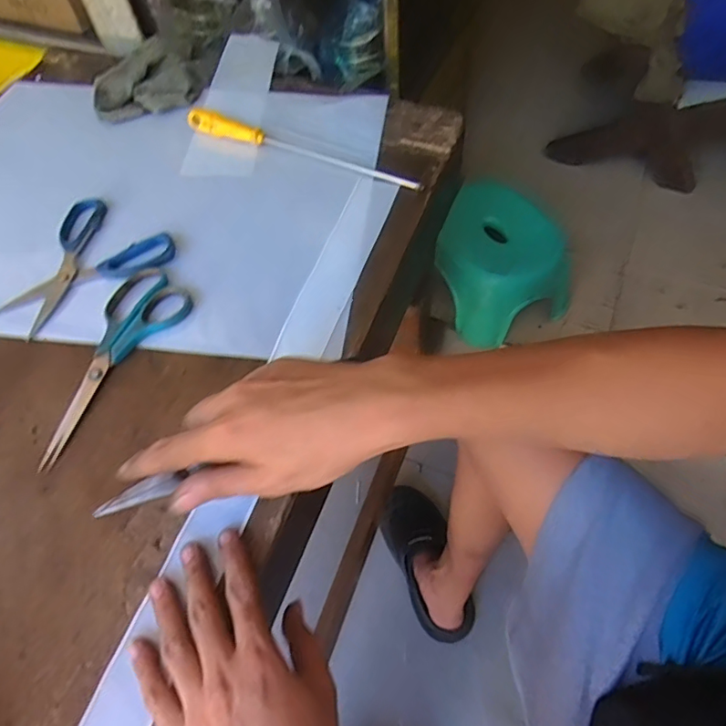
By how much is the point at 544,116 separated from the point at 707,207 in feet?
1.418

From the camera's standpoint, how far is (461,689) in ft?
2.907

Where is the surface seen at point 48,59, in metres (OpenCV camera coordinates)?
(-0.477, -0.460, 0.790)

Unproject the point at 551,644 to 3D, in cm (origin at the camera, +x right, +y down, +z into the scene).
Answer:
(16.8, 25.1, 46.4)

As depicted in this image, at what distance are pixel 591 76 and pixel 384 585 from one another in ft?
3.710

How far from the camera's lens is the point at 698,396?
28.3 cm

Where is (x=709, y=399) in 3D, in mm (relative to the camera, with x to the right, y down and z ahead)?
(188, 20, 282)

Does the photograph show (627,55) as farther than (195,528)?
Yes

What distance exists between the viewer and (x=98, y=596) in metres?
0.362

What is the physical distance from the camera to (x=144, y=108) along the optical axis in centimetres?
66.4

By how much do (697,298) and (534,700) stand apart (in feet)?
3.142

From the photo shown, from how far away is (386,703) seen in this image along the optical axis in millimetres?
867

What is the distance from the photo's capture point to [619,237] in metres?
1.304

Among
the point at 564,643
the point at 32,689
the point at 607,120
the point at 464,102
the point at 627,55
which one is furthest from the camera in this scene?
the point at 464,102

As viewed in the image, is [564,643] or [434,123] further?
[434,123]

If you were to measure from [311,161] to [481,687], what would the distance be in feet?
2.869

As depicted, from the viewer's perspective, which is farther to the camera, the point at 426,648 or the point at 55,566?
the point at 426,648

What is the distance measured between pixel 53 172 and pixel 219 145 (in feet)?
0.655

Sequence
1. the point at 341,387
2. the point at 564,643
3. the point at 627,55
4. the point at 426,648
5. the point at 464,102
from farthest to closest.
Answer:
the point at 464,102 → the point at 627,55 → the point at 426,648 → the point at 564,643 → the point at 341,387

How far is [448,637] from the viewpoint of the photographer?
894 millimetres

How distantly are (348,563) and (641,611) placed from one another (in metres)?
0.487

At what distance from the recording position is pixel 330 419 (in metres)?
0.288

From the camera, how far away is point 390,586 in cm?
94.9
